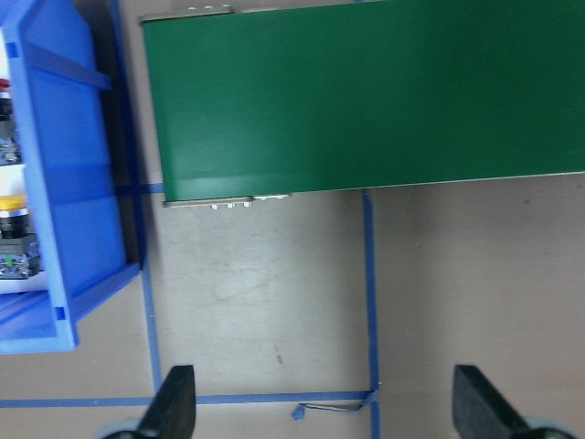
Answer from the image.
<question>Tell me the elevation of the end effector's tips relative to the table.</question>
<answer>28.6 centimeters.</answer>
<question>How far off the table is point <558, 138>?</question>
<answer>6.6 centimeters.</answer>
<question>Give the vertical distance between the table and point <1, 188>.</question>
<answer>3.3 centimeters.</answer>
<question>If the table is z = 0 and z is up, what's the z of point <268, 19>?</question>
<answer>6.7 centimeters.</answer>
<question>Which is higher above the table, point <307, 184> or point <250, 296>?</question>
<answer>Point <307, 184>.</answer>
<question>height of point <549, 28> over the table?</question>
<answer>6.3 centimeters.</answer>
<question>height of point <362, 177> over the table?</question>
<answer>6.8 centimeters.</answer>
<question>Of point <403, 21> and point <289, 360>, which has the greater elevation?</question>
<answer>Point <403, 21>.</answer>
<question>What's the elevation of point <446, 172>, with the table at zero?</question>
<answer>6.8 centimeters.</answer>
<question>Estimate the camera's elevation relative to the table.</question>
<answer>43.6 centimeters.</answer>
